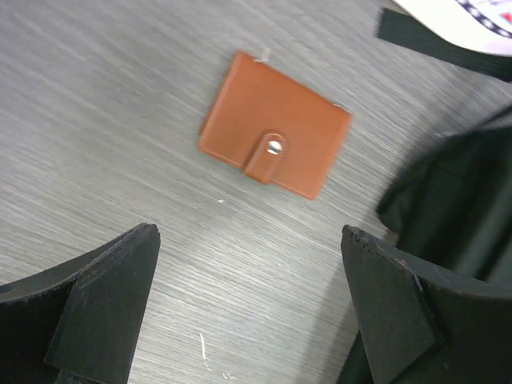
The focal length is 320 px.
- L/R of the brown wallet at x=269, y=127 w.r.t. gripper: Right.
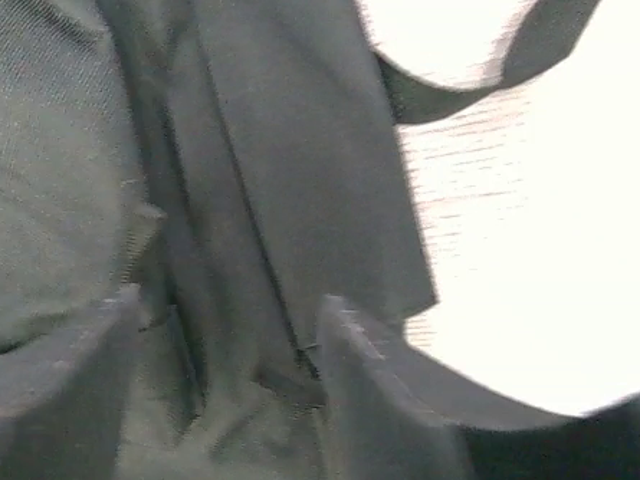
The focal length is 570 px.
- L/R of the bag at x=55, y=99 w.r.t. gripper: Left.
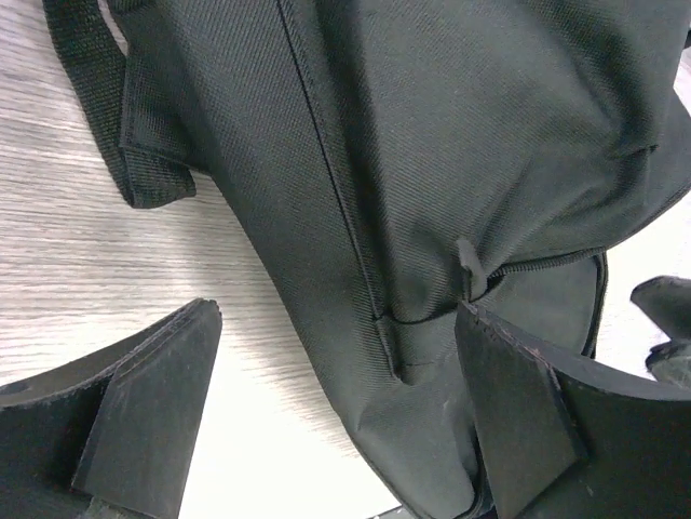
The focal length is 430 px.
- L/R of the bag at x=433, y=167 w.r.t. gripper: Right.
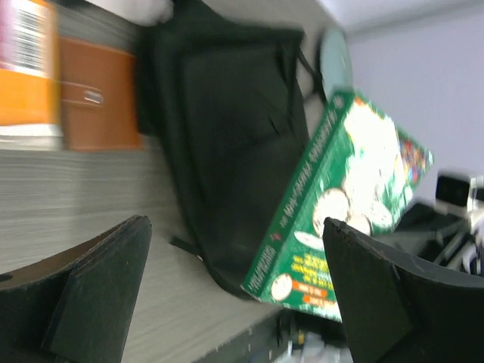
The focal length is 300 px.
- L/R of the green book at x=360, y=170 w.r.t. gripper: Right.
